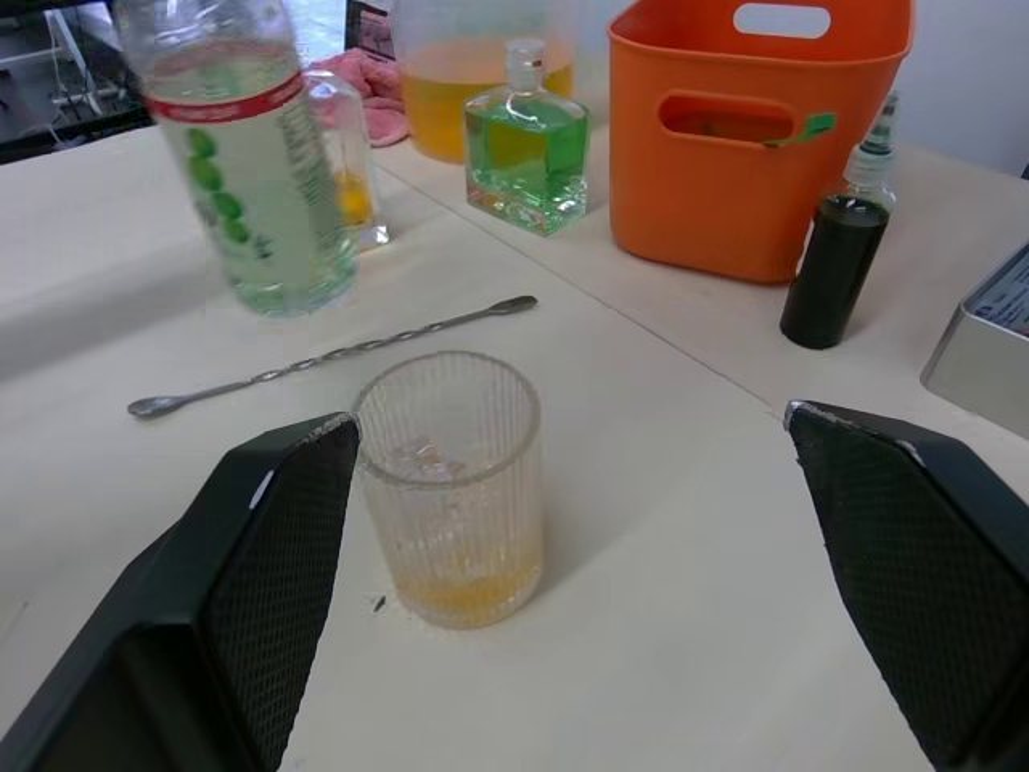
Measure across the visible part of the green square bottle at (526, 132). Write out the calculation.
Real span ≈ 13.1 cm
Edge pixels: (526, 39), (526, 227)
Span in the image = 227 - 39 = 188 px
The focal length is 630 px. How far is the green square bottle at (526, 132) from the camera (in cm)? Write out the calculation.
Depth = focal length * real span / span in the image = 630 * 13.1 / 188 = 43.9 cm
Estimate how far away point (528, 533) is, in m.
0.235
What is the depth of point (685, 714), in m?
0.225
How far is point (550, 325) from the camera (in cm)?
40.2
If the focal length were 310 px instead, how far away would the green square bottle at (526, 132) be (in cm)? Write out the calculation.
Depth = focal length * real span / span in the image = 310 * 13.1 / 188 = 21.6 cm
